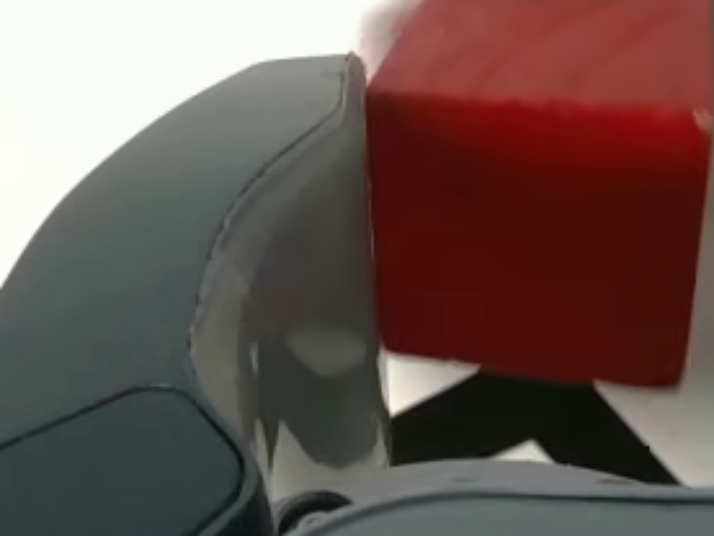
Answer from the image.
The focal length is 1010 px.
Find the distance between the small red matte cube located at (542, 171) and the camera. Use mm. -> around 113 mm
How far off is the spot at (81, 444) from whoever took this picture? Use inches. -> around 2.9 in
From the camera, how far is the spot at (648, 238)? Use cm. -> around 11.3 cm
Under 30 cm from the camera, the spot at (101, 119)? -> yes
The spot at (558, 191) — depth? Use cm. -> around 11.4 cm
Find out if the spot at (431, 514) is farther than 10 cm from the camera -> no
